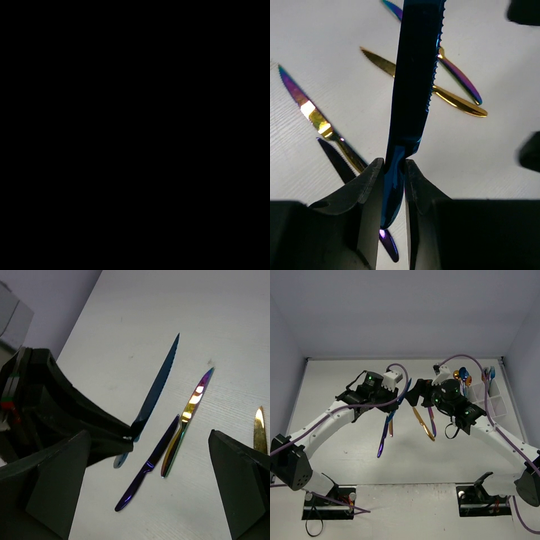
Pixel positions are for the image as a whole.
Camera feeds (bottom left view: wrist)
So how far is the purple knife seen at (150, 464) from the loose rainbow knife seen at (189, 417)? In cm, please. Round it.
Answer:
About 11cm.
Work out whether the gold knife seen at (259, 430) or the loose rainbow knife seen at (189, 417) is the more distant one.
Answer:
The loose rainbow knife.
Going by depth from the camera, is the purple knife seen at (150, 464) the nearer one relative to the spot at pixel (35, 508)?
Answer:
No.
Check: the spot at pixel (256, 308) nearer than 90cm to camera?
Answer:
Yes.
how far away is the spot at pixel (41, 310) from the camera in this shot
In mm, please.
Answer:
About 656mm.
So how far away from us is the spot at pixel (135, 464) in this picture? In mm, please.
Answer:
About 428mm.
